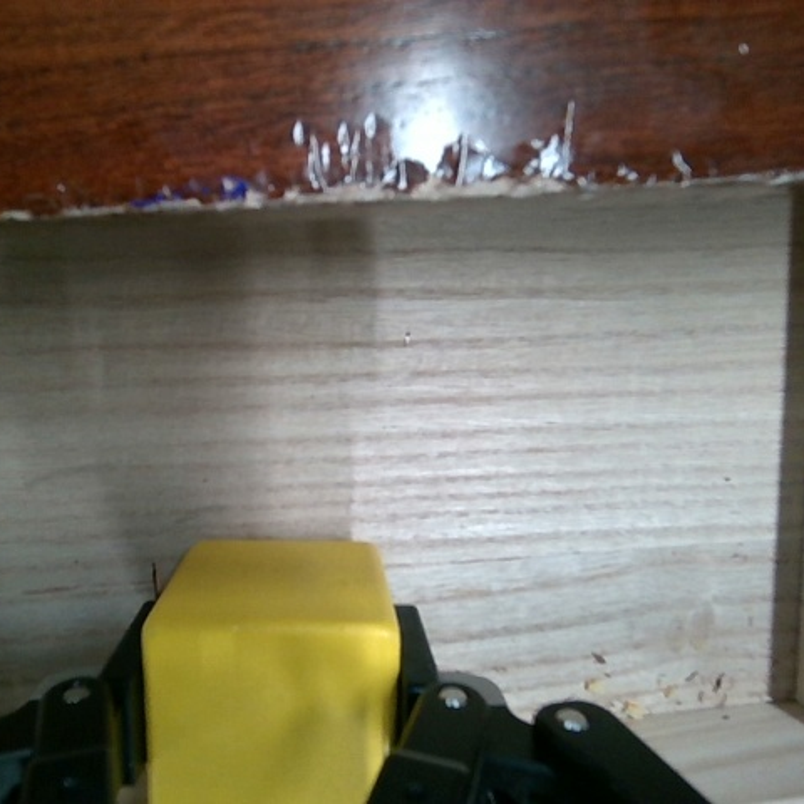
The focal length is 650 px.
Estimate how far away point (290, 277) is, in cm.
17.3
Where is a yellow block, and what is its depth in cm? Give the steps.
Pixel: (273, 645)
Opposite edges: (144, 672), (397, 672)
Size in pixels = 397 - 144 = 253 px
Real size: about 4.9 cm
Distance from the camera = focal length * real size / size in pixels = 650 * 4.9 / 253 = 12.6 cm
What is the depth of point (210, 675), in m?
0.12
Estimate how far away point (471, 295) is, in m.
0.18
